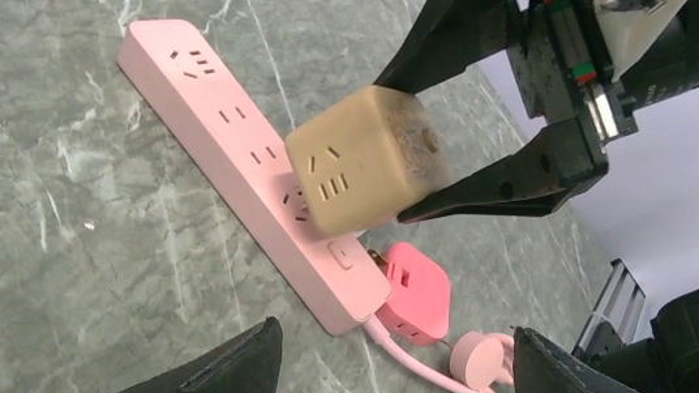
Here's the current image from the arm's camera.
To have a horizontal scan of the image reach the power strip only after the plug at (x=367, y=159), should it begin at the left or right edge?
A. left
B. right

B. right

If this image were rotated a full 360 degrees, on which side of the power strip would the plug be, right or left?
A. left
B. right

B. right

